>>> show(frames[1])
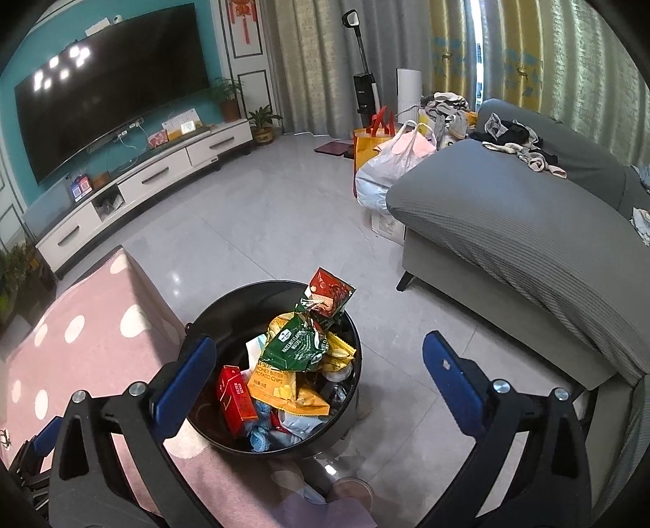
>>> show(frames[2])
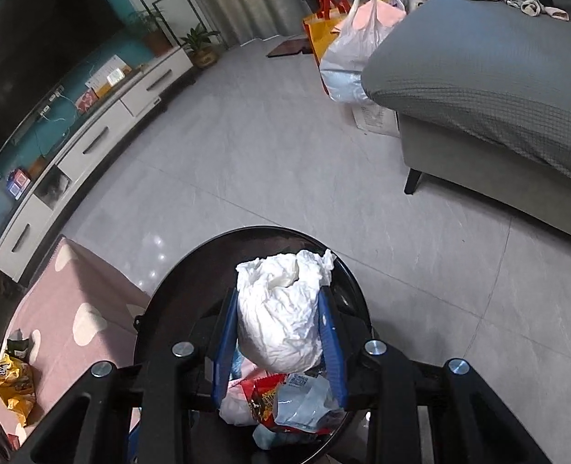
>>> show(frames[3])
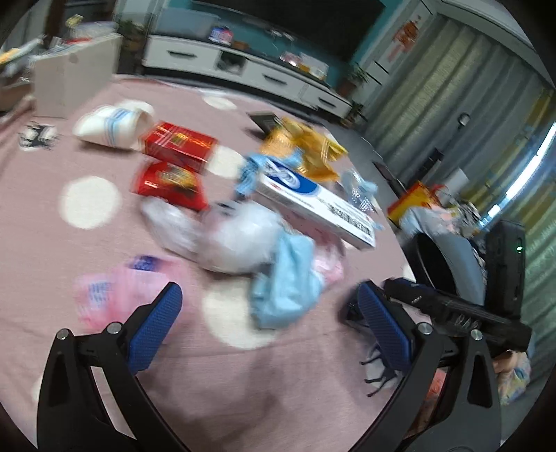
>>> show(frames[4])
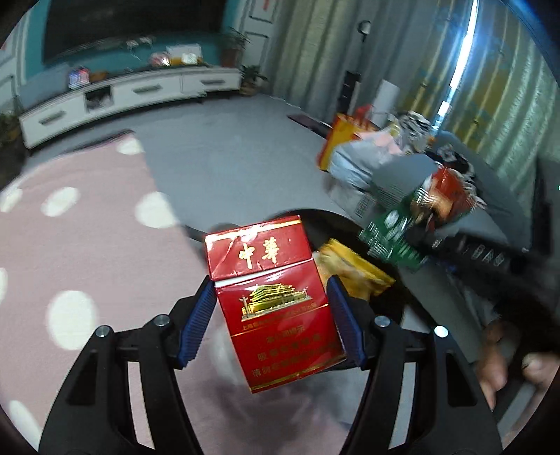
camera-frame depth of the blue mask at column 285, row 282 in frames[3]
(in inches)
6.2

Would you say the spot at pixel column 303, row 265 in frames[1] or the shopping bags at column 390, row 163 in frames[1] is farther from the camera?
spot at pixel column 303, row 265 in frames[1]

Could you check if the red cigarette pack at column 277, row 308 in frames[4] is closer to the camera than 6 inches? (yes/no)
yes

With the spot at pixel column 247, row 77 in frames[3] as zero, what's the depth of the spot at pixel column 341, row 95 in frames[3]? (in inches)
19.4

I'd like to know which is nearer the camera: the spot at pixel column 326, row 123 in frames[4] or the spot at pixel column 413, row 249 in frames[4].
spot at pixel column 413, row 249 in frames[4]

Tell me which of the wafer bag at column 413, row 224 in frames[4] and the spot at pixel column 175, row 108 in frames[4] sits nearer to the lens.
wafer bag at column 413, row 224 in frames[4]

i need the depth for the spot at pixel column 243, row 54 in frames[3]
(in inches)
52.2

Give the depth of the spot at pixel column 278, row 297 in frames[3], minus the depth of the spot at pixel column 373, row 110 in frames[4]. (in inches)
-45.8

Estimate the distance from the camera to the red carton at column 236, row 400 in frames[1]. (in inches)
10.3

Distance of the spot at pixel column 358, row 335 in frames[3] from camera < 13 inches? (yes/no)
yes

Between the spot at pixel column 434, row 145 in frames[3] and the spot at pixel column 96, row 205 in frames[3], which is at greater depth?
spot at pixel column 434, row 145 in frames[3]

